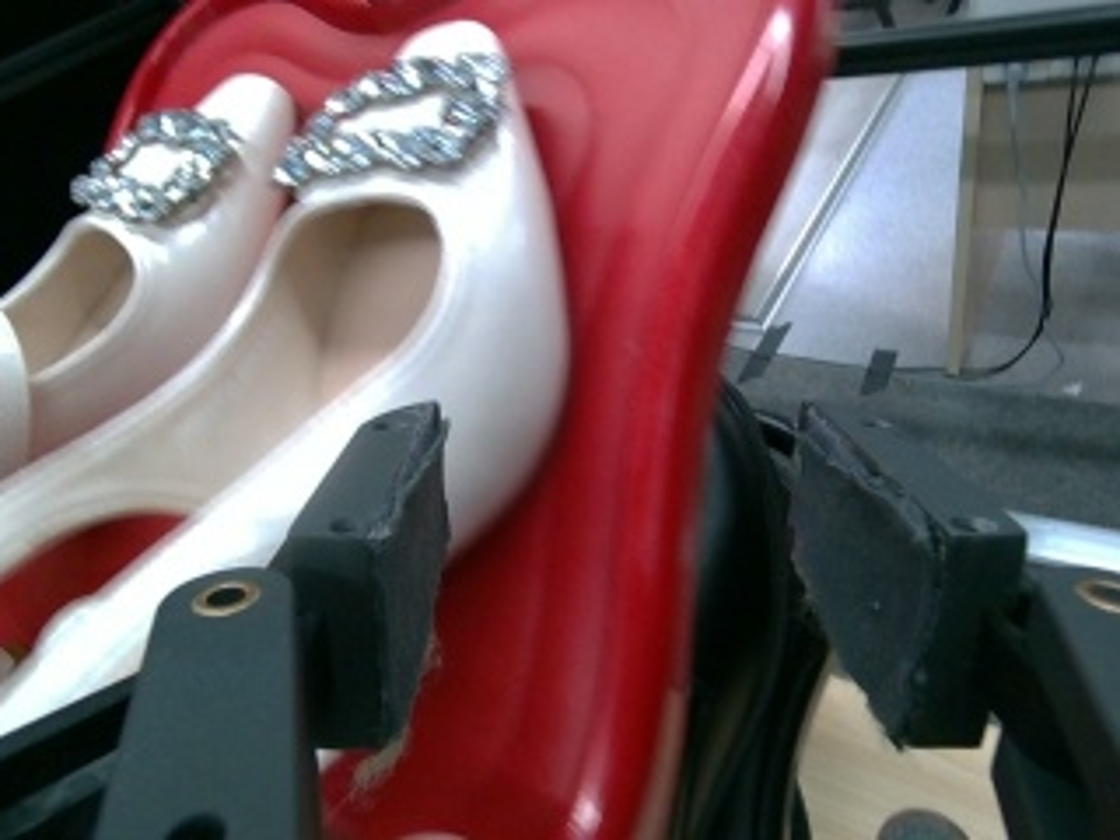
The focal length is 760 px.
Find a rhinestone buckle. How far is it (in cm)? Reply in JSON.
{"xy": [145, 201], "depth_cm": 21.5}
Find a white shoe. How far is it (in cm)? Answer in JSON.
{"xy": [89, 313], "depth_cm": 26.1}
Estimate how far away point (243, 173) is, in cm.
22.4
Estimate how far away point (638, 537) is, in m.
0.150
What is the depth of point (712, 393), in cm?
16.4
